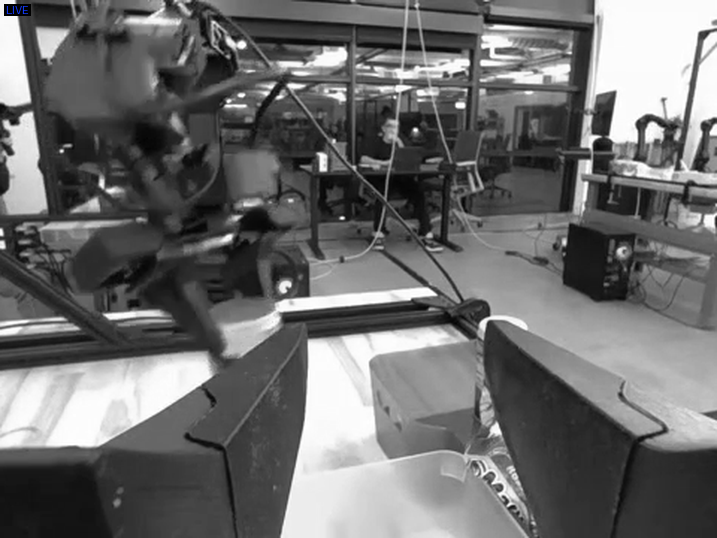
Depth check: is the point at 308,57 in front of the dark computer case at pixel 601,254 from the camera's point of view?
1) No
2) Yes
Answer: 1) No
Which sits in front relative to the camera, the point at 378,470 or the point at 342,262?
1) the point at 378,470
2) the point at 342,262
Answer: 1) the point at 378,470
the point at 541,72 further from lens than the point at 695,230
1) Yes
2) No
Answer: 1) Yes
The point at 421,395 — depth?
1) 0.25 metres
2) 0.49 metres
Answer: 2) 0.49 metres
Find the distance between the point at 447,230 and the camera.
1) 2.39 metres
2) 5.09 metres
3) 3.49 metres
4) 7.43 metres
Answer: 2) 5.09 metres
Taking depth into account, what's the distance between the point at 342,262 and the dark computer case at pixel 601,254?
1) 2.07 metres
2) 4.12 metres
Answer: 1) 2.07 metres
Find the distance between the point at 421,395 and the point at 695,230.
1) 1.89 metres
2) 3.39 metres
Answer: 2) 3.39 metres
